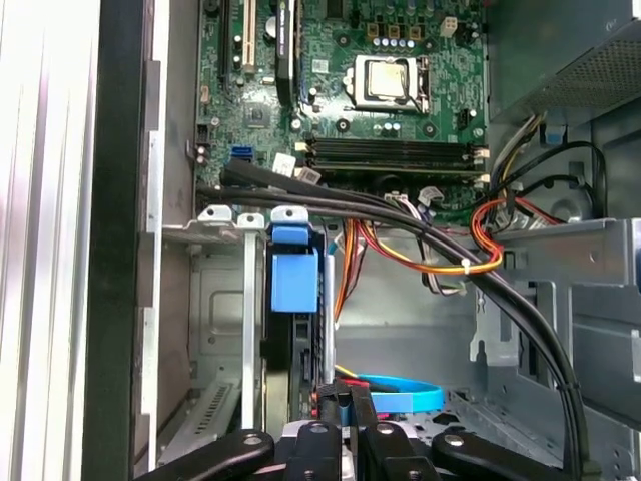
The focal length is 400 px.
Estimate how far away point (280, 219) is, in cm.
18.1
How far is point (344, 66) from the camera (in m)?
0.334
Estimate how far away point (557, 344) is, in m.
0.218
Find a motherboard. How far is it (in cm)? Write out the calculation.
Location: (344, 94)
Opposite edges: (197, 104), (485, 104)
Size in the image = 485 − 197 = 288 px
True size ≈ 24.5 cm
Depth = focal length × true size ÷ size in the image = 400 × 24.5 ÷ 288 = 34.0 cm
